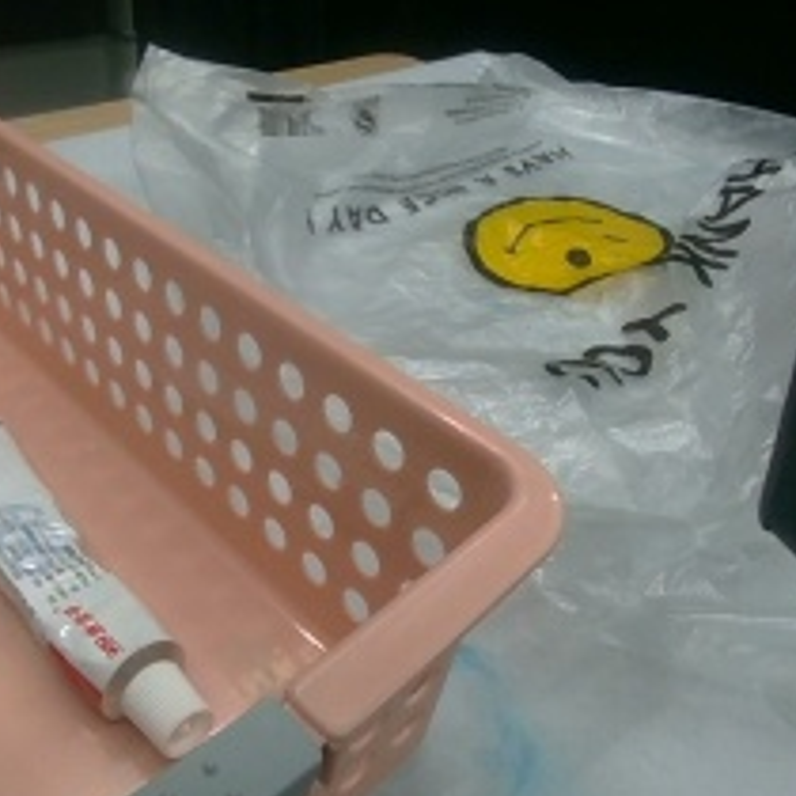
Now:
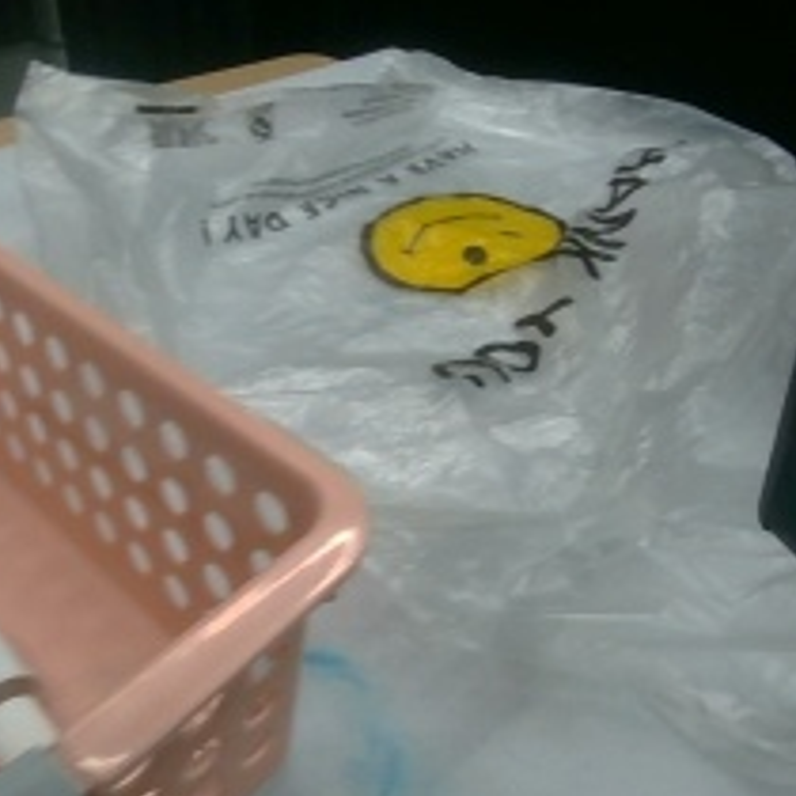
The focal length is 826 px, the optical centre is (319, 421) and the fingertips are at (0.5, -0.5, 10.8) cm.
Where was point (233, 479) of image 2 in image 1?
[403, 456]
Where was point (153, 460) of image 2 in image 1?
[309, 434]
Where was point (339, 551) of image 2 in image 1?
[538, 531]
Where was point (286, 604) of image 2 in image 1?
[493, 578]
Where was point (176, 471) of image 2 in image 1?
[335, 446]
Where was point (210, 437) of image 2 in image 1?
[381, 413]
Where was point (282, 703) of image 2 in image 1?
[436, 683]
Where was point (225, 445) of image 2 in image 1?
[399, 421]
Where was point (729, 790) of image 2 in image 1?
out of view
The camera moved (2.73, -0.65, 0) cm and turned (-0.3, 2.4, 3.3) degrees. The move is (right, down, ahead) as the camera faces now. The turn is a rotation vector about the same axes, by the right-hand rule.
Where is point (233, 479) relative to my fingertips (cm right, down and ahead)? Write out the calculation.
Match in image 1: (403, 456)
Lens distortion: small
Corrected for the turn = (403, 456) rotated by (0.3, -2.4, -3.3) degrees = (370, 448)
Shift in x = 370 - 233 = 137 px
Pixels from centre = 370 - 319 = 51 px
Depth = (focal length * move right - pixels from centre * move ahead) / shift = (826 * 2.73 - 51 * 0) / 137 = (2254.98 - 0) / 137 = 2254.98 / 137 = 16.5 cm
Right of the camera = (x - centre x) * depth / focal length = (233 - 319) * 16.5 / 826 = -1.7 cm
Down from the camera = (y - centre y) * depth / focal length = (479 - 421) * 16.5 / 826 = 1.2 cm
From the fingertips = (right, down, depth) - fingertips = (-1.7, 1.2, 16.5) - (0.5, -0.5, 10.8) = (-2.2, 1.7, 5.7) cm
If I closed now, would that point be between the fingertips? no
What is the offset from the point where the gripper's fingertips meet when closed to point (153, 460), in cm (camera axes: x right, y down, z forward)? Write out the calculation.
Match in image 1: (309, 434)
Lens distortion: small
Corrected for the turn = (309, 434) rotated by (0.3, -2.4, -3.3) degrees = (275, 431)
Shift in x = 275 - 153 = 122 px
Pixels from centre = 275 - 319 = -44 px
Depth = (focal length * move right - pixels from centre * move ahead) / shift = (826 * 2.73 - (-44) * 0) / 122 = (2254.98 - 0) / 122 = 2254.98 / 122 = 18.5 cm
Right of the camera = (x - centre x) * depth / focal length = (153 - 319) * 18.5 / 826 = -3.7 cm
Down from the camera = (y - centre y) * depth / focal length = (460 - 421) * 18.5 / 826 = 0.9 cm
From the fingertips = (right, down, depth) - fingertips = (-3.7, 0.9, 18.5) - (0.5, -0.5, 10.8) = (-4.2, 1.4, 7.7) cm
If I closed now, would that point be between the fingertips? no
